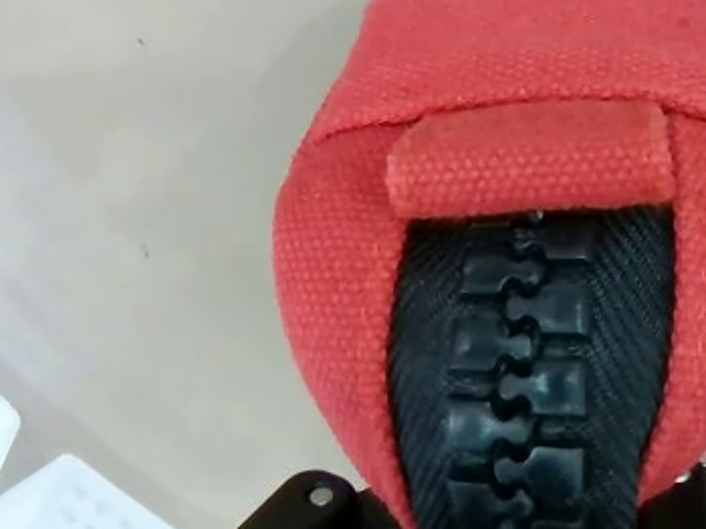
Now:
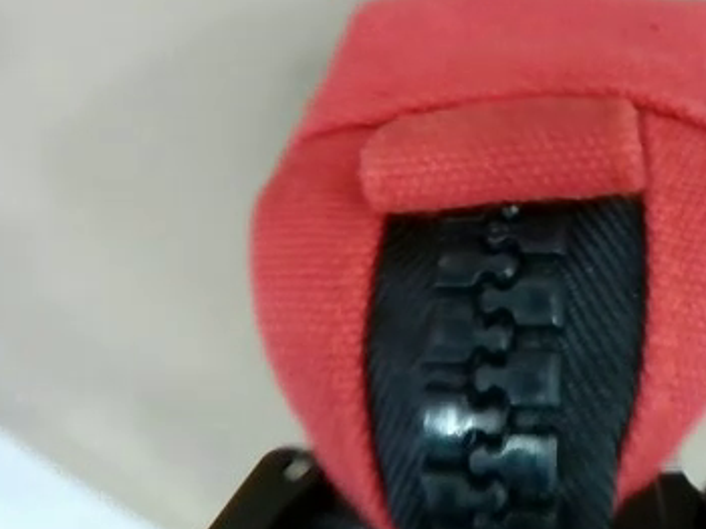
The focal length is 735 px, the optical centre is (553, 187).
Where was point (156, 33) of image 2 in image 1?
hidden
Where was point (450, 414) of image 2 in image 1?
moved
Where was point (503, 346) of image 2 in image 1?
on the gripper
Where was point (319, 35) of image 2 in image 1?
hidden
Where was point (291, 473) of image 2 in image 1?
on the gripper
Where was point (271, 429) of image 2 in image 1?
out of view
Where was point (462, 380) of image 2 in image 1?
on the gripper
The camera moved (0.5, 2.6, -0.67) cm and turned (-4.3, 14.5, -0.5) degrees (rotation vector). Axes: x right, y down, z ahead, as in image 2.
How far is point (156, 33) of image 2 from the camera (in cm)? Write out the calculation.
Match in image 1: hidden, so can't triangulate
Depth by eye ~ 14.9 cm
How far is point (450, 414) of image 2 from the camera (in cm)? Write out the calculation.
Match in image 1: it moved, so can't triangulate
Depth by eye ~ 6.6 cm
